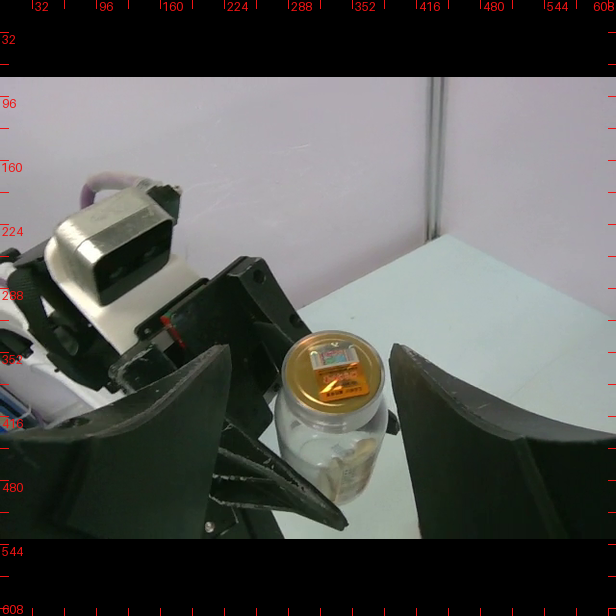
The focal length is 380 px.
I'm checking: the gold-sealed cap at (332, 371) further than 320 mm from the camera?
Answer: no
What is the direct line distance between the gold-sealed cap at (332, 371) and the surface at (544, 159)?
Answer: Roughly 733 mm in a straight line.
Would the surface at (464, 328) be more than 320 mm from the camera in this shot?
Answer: yes
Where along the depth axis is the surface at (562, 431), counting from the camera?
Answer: About 66 mm.
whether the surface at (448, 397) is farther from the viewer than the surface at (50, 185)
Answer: no
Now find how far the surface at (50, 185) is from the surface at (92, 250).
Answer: approx 547 mm
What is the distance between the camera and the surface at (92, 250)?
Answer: Approximately 150 mm.
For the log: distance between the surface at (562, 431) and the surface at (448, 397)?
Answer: It comes to 28 mm.
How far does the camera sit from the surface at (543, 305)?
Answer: 749 mm, roughly.
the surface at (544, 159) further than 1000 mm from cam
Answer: no
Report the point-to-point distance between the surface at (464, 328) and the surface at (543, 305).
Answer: My estimate is 168 mm.
